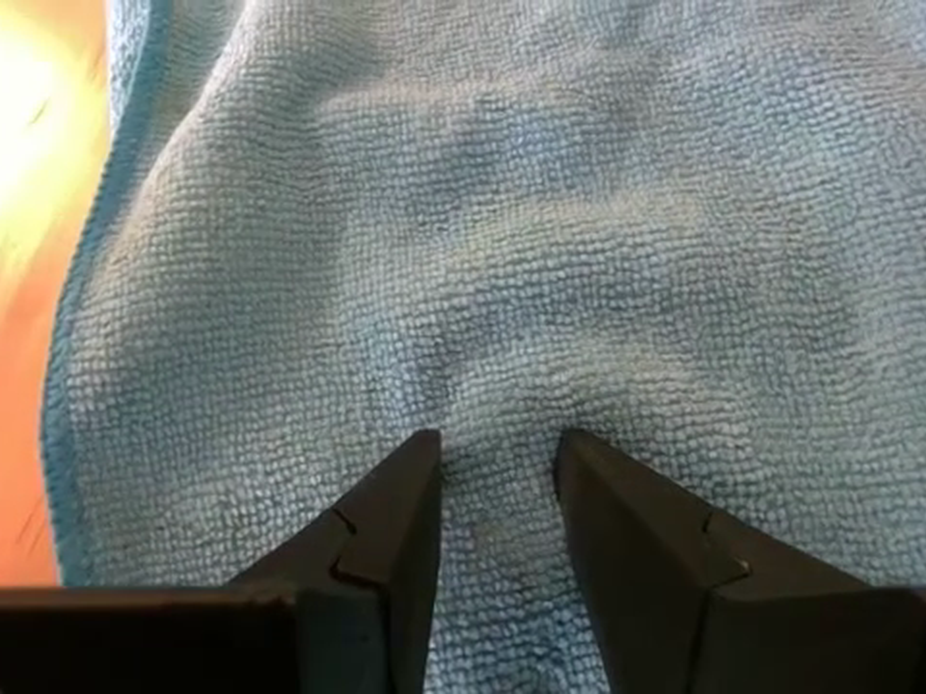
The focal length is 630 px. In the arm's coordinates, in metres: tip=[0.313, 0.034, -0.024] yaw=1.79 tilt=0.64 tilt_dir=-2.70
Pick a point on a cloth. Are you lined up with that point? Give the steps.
Cloth: pixel (666, 222)
Going straight down, the gripper lands at: (511, 461)
Gap right in the image ≈ 0.029 m
Gap up in the image ≈ 0.041 m
Image right, in the arm's axes = (cos(yaw), sin(yaw)) = (cos(1.79), sin(1.79)) = (-0.217, 0.976)
Image up, in the arm's axes = (-sin(yaw), cos(yaw)) = (-0.976, -0.217)
Move = gap right × image right + gap up × image up = 0.029 × (-0.217, 0.976) + 0.041 × (-0.976, -0.217) = (-0.046, 0.019) m
Target = tip + move = (0.313, 0.034) + (-0.046, 0.019) = (0.267, 0.053) m
Distance to move = √((-0.046)² + 0.019²) = 0.050 m
Lined up (within 0.02 m)? 0.050 ≥ 0.02, so no
